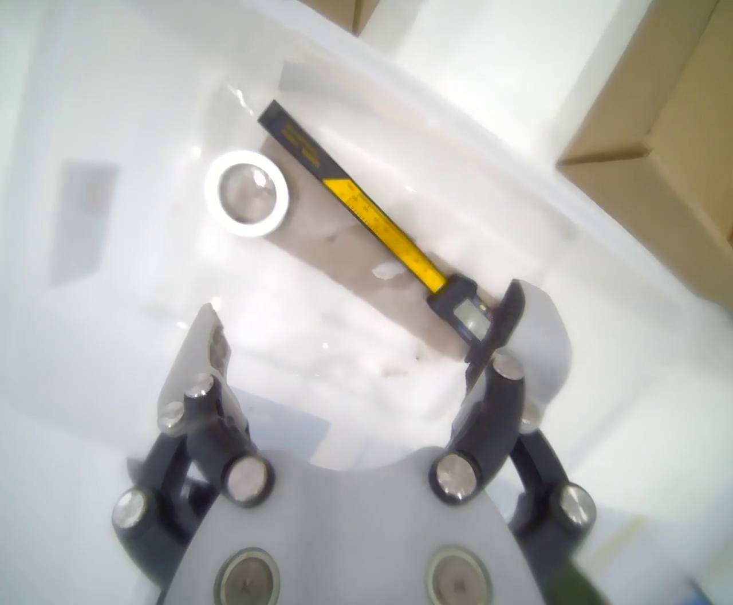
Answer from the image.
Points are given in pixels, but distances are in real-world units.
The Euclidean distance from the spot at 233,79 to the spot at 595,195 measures 25.6 cm.
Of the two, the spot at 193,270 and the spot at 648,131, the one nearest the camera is the spot at 648,131.
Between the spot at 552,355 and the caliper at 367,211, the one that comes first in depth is the spot at 552,355.
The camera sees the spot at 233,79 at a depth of 15.9 cm.
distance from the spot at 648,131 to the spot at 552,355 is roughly 13.6 cm
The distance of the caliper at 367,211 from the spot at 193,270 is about 13.0 cm.
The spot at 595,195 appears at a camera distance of 19.1 cm.
